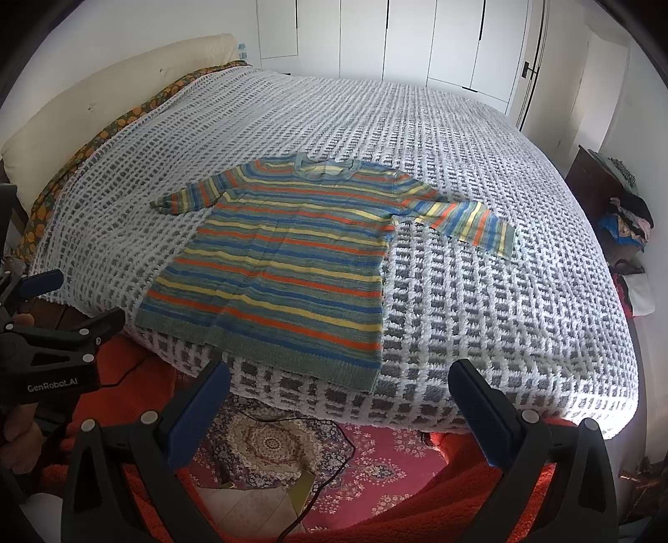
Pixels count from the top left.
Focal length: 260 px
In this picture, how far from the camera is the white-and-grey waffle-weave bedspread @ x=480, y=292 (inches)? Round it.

The white-and-grey waffle-weave bedspread @ x=480, y=292 sits about 15in away.

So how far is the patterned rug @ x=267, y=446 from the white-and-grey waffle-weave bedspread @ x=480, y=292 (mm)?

About 715mm.

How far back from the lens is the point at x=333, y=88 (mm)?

1179mm.

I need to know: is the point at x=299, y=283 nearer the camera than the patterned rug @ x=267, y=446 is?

Yes

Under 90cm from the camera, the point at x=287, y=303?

Yes

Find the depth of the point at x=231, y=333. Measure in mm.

That's 335mm.

